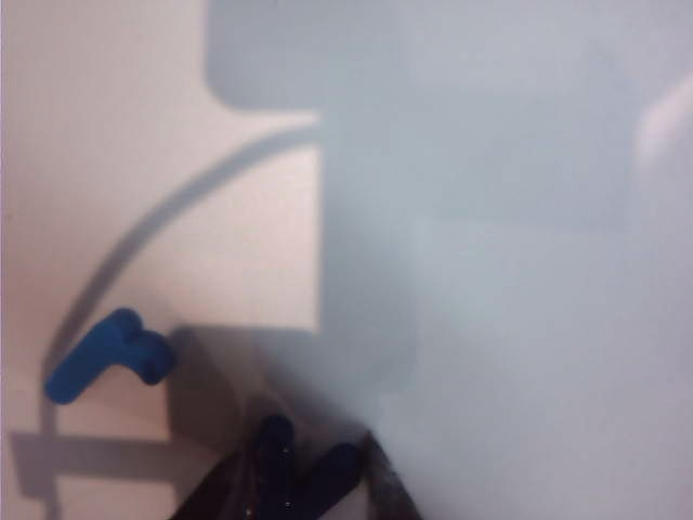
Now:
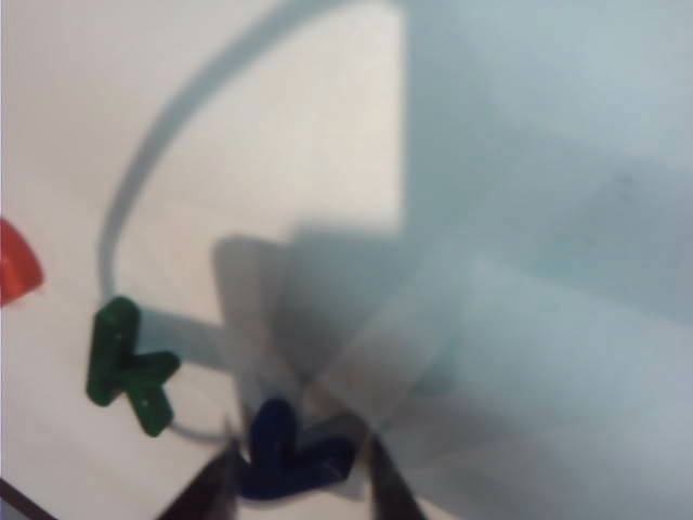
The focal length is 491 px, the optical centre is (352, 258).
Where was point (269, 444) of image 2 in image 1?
moved
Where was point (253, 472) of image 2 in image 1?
on the gripper
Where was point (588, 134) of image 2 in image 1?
out of view
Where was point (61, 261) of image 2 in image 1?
out of view
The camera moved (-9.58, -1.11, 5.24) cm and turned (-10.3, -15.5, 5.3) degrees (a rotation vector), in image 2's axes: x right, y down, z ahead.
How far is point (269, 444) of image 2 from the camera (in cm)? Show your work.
In image 1: it moved, so can't triangulate
Estimated depth ≈ 10.2 cm
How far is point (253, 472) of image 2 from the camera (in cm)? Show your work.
In image 1: it moves with the camera, so can't triangulate
Estimated depth ≈ 10.5 cm
